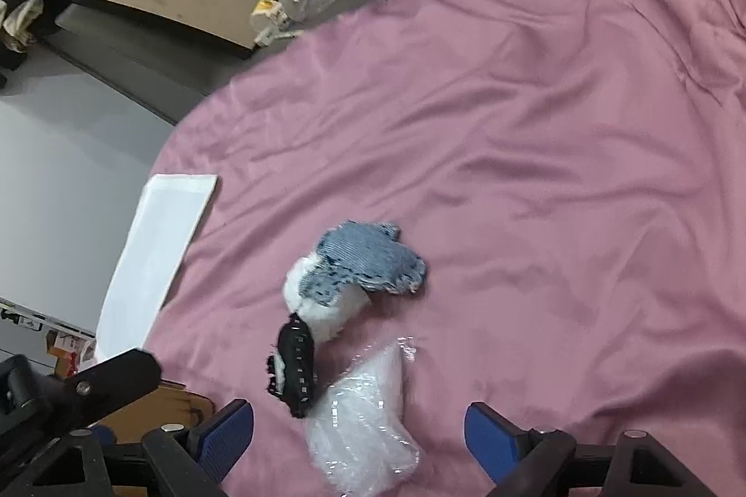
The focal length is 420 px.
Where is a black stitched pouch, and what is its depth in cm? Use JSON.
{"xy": [295, 370], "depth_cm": 21.1}
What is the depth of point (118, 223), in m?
1.428
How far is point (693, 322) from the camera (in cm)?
12.4
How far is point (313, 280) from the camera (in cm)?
22.7
